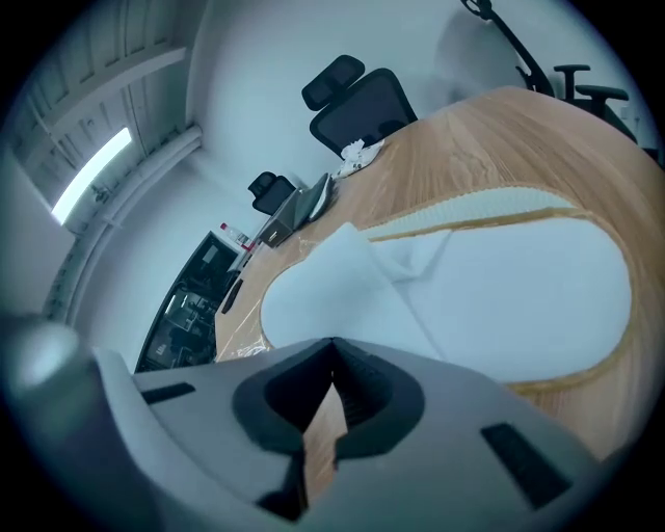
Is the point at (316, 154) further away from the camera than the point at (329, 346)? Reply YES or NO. YES
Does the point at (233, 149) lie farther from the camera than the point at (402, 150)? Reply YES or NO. YES
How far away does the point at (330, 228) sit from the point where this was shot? 295 millimeters
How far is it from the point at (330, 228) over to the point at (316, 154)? 1564 millimeters
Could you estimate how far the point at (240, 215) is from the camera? 2495 millimeters
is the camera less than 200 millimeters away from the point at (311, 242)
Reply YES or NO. NO
